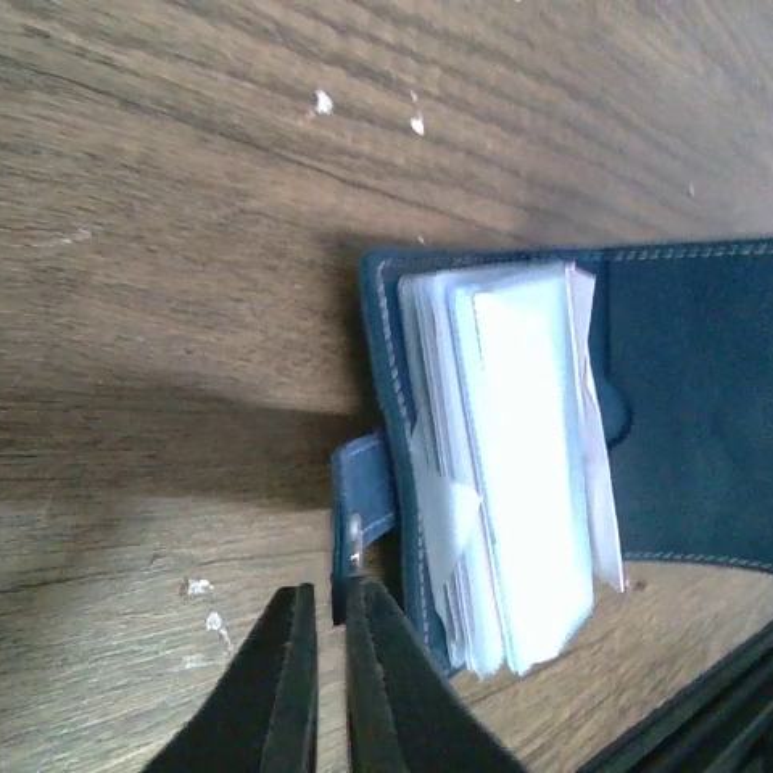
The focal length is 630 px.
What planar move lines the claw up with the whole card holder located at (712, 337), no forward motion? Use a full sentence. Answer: Aligning the claw with the whole card holder in the gripper's frame takes 0.107 meters to the right and 0.012 meters up.
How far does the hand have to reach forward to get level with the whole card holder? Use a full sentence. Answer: The fingertips would draw level with the whole card holder after a forward move of 0.093 meters.
